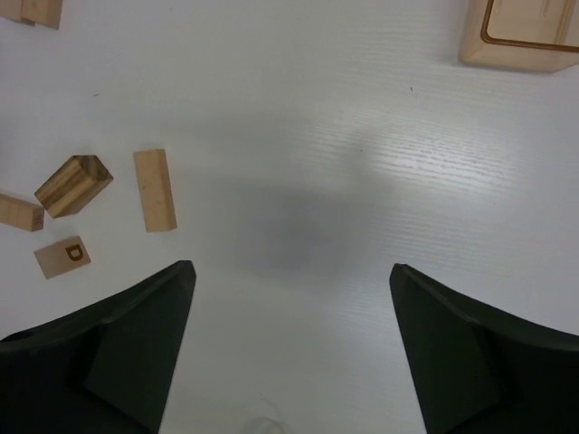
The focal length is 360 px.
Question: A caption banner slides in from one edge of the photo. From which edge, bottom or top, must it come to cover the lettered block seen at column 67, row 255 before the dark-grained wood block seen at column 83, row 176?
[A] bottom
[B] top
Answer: [A]

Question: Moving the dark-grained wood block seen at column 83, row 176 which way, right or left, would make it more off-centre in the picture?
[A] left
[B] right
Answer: [A]

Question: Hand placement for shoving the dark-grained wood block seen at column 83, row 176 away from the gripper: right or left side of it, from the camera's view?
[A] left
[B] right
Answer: [B]

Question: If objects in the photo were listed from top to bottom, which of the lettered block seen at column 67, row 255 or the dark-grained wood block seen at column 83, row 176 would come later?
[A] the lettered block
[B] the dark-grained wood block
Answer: [A]

